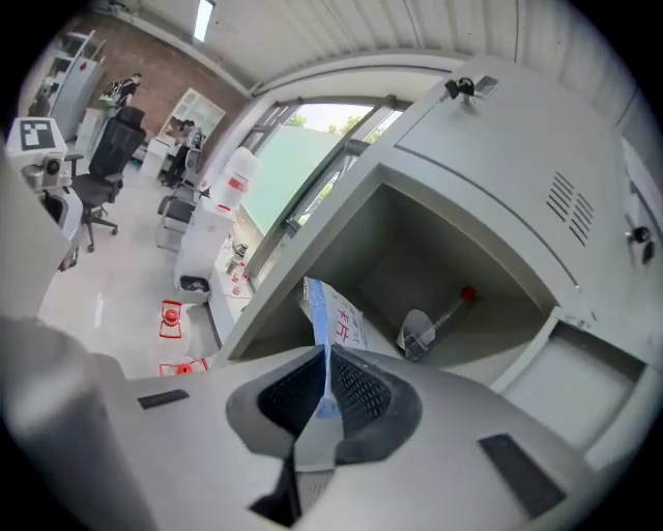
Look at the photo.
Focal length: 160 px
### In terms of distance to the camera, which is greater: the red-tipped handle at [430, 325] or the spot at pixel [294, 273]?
red-tipped handle at [430, 325]

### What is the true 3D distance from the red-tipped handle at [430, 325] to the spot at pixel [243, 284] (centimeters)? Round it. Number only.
129

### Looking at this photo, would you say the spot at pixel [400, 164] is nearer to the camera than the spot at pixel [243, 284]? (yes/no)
Yes.

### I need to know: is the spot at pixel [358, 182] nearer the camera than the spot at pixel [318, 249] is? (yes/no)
Yes.

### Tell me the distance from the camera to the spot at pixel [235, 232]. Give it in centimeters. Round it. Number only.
174

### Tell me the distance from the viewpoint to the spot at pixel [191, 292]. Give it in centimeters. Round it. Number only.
101

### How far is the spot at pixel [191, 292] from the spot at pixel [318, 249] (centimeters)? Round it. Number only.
141

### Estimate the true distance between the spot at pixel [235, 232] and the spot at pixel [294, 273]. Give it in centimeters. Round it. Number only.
197

